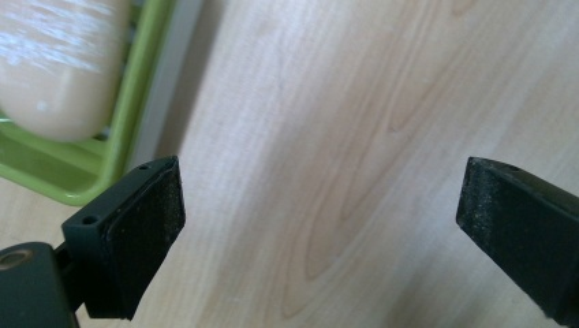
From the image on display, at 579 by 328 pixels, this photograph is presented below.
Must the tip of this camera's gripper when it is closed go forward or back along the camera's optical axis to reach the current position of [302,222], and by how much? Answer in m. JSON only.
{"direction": "forward", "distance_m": 0.045}

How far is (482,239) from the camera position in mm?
87

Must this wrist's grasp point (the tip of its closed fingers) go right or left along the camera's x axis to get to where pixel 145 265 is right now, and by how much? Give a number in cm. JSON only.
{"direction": "left", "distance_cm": 4.5}

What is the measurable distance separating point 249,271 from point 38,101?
12.8 centimetres

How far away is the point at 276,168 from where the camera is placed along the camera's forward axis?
0.509ft

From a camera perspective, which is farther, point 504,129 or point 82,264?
point 504,129

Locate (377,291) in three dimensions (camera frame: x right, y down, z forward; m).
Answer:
(0.048, 0.069, 0.161)

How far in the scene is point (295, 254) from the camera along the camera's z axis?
162mm

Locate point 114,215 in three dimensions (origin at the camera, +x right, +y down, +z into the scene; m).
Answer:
(-0.038, 0.011, 0.063)

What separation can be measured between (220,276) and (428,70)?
0.154 meters

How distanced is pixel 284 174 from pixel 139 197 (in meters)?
0.091

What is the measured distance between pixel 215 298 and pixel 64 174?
0.104 meters

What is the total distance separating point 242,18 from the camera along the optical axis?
14.4 cm

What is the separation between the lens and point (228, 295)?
0.172 metres

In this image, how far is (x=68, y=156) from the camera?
6.06 inches

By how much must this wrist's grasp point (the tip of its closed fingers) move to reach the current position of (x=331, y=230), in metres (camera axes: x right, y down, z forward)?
(0.012, 0.028, 0.044)

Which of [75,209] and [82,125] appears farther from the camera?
[75,209]

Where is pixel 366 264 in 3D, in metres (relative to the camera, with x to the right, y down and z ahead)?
(0.041, 0.054, 0.158)

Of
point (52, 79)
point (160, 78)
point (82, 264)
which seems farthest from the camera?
point (160, 78)

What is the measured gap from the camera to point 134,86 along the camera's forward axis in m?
0.127

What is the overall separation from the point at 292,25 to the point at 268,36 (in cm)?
1.3

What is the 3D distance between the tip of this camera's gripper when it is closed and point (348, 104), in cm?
5.2

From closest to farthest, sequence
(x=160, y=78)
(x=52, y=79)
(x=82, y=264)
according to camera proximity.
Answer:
1. (x=82, y=264)
2. (x=52, y=79)
3. (x=160, y=78)

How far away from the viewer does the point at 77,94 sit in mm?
124

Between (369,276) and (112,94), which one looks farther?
(369,276)

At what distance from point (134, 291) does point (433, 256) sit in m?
0.141

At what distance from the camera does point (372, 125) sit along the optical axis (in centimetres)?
14.6
